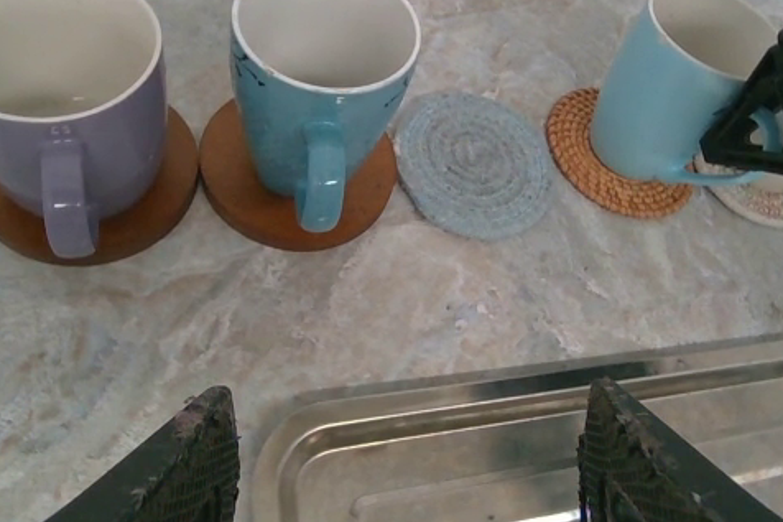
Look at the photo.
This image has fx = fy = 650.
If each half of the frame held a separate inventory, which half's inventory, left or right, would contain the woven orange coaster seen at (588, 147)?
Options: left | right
right
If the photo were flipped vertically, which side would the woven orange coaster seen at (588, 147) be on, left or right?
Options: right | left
right
